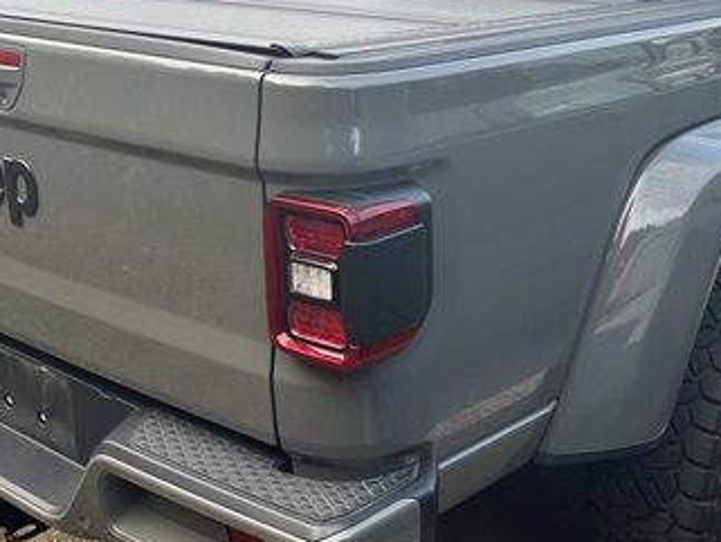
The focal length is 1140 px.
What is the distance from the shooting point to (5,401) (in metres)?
2.55

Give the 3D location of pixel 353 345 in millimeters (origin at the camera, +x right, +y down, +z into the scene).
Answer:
(-9, 114, 1782)

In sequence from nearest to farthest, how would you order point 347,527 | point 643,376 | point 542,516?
1. point 347,527
2. point 643,376
3. point 542,516

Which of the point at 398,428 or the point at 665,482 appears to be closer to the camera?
the point at 398,428

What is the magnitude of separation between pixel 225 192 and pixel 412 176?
0.31m

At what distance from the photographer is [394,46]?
6.30 ft

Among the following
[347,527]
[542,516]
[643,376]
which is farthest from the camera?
[542,516]

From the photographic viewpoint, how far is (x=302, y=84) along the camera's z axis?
1.72 m

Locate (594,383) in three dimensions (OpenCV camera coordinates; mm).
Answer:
(455, 219, 2201)

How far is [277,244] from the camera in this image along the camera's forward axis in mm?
1819

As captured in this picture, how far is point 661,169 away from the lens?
2231mm

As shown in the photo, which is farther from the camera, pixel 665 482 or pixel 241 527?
pixel 665 482

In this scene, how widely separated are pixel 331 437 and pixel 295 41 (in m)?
0.67

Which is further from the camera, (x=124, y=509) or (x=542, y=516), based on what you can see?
(x=542, y=516)

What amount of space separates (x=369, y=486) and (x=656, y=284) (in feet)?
2.29

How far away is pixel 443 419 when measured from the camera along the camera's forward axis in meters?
1.97

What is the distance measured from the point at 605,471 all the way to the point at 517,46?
3.15ft

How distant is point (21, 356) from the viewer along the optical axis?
2451 millimetres

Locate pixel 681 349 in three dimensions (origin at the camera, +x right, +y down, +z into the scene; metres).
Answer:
(0.64, 0.16, 2.24)

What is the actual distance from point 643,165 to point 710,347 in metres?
0.43

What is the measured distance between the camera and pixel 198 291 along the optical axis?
78.1 inches

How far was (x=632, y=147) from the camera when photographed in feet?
7.22

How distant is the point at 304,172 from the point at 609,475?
109 centimetres
